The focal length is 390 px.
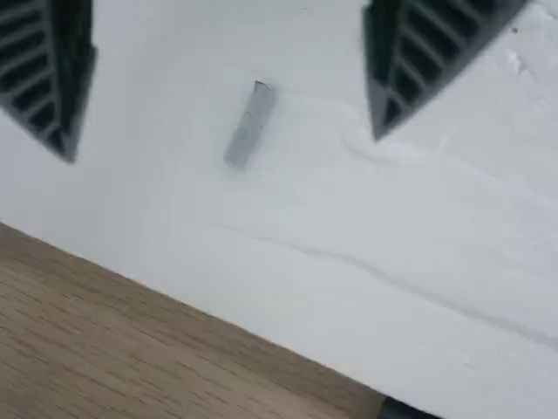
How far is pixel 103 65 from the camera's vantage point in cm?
22.1

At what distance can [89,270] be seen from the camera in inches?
8.81

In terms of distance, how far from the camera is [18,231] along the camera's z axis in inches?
8.69

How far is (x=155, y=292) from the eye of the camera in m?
0.226

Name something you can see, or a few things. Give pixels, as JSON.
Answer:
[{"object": "small grey strip", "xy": [250, 124]}]

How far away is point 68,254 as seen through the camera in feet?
0.730

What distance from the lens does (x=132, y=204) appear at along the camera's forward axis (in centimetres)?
22.4

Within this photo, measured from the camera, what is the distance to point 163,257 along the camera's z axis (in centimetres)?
22.6

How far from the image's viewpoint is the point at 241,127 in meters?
0.226

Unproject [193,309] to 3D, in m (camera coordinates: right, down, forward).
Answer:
(-0.046, 0.061, 0.228)
